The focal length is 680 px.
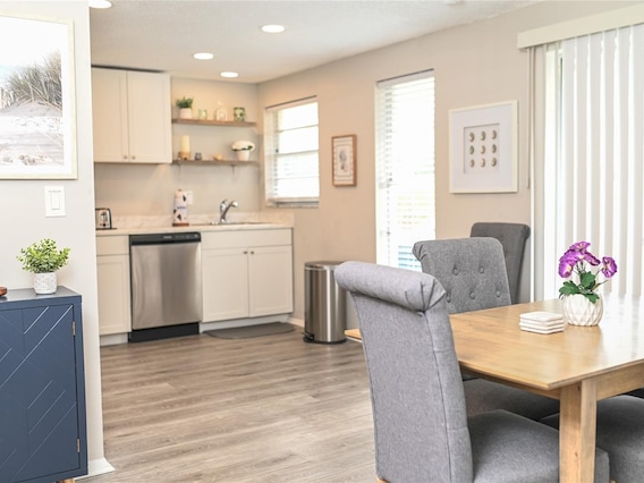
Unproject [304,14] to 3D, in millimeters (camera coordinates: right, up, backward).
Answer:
(-108, 1402, -4222)

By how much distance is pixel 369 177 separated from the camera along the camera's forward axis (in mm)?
5408

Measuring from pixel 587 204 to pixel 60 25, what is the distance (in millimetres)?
2830

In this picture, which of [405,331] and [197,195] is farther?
[197,195]

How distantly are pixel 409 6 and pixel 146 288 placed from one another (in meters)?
3.11

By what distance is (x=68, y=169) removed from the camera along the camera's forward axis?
292 centimetres

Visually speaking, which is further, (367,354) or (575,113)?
(575,113)

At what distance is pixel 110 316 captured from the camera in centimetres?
549

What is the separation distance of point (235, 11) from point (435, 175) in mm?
1729

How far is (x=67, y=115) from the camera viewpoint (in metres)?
2.91

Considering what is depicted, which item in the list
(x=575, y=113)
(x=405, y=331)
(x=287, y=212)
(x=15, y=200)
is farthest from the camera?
(x=287, y=212)

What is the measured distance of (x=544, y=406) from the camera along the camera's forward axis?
2475 millimetres

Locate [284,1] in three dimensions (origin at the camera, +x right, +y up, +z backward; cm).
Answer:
(-22, 138, -395)

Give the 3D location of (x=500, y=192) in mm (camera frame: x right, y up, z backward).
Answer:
(1113, 308, -4273)

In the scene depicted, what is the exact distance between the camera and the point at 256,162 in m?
6.85

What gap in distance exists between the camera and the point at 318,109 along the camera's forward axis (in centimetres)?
598

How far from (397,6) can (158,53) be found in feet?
7.03

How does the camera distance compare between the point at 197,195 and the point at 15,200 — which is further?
the point at 197,195

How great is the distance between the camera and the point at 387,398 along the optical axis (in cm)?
200

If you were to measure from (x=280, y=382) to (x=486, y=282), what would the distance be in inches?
75.5

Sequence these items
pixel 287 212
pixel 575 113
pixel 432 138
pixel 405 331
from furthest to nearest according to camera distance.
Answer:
pixel 287 212, pixel 432 138, pixel 575 113, pixel 405 331

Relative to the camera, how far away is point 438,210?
4.75 metres

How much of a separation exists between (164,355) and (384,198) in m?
2.07
